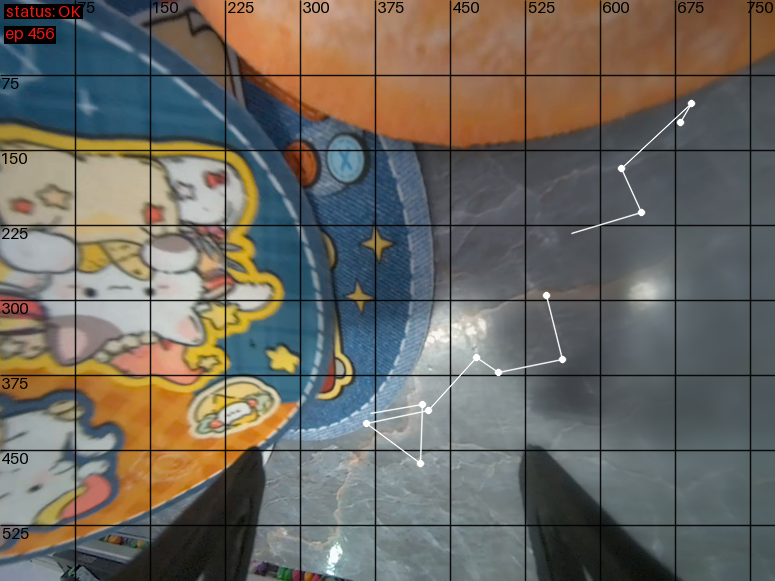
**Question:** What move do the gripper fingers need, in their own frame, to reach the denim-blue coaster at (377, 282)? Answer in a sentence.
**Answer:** That's 0.2 in to the left, 1.6 in up and 1.4 in forward.

